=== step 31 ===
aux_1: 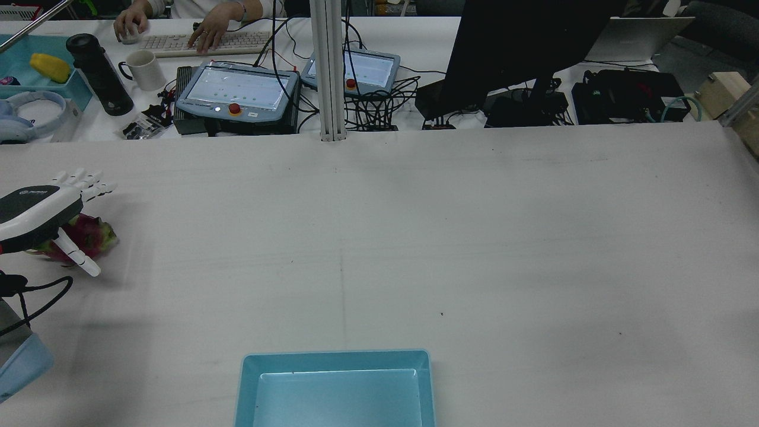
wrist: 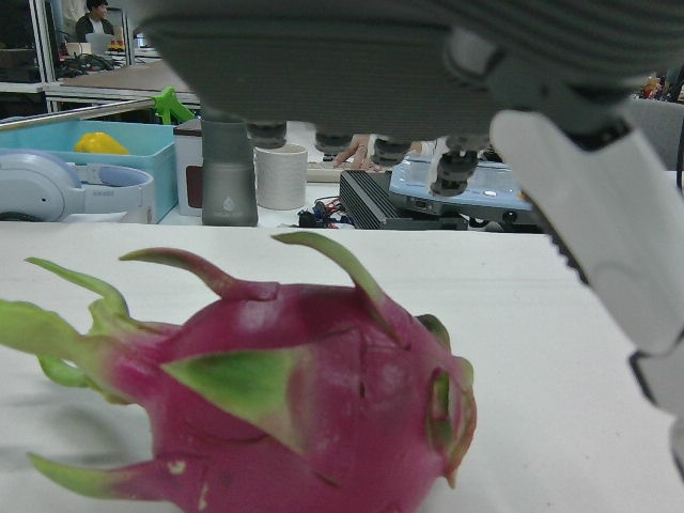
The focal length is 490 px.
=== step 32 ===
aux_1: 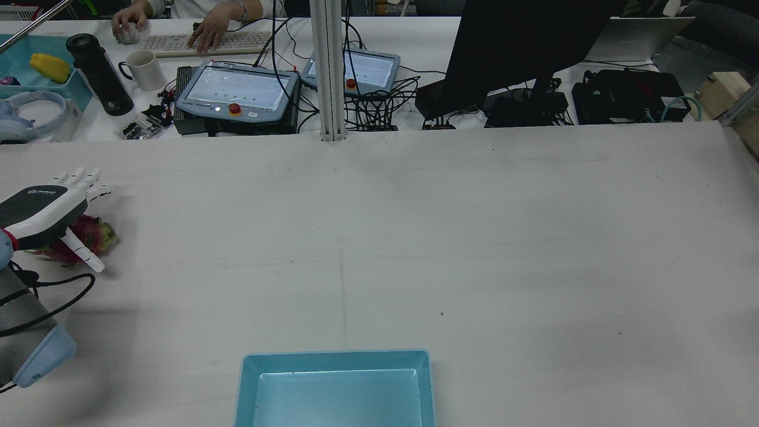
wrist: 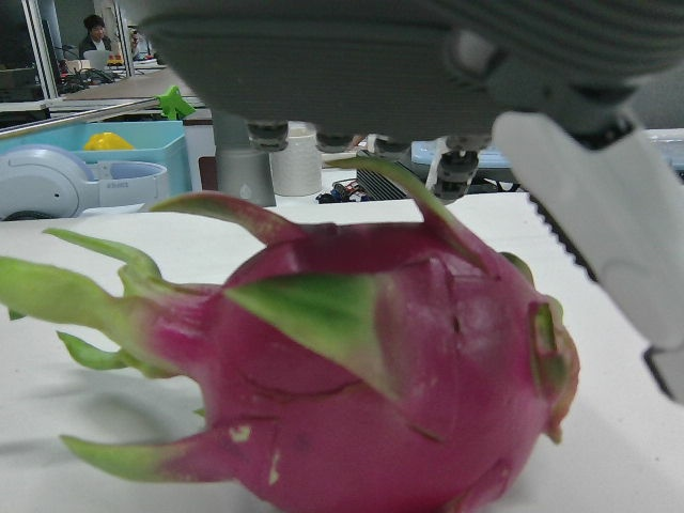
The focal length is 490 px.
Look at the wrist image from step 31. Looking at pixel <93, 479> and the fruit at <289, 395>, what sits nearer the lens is the fruit at <289, 395>.
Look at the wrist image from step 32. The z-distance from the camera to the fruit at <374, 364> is 116 mm.
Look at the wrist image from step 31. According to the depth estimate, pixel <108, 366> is 189 mm from the camera.
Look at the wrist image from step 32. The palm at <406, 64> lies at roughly 82 mm from the camera.
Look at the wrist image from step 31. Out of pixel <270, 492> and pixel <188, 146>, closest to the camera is pixel <270, 492>.
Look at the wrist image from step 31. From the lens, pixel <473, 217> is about 634 mm away.
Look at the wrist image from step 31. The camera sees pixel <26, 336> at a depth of 184 mm.
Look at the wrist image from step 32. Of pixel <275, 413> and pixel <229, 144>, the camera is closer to pixel <275, 413>.
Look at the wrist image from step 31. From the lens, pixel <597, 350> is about 344 mm away.
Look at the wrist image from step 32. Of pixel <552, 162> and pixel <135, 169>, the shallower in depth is pixel <552, 162>.
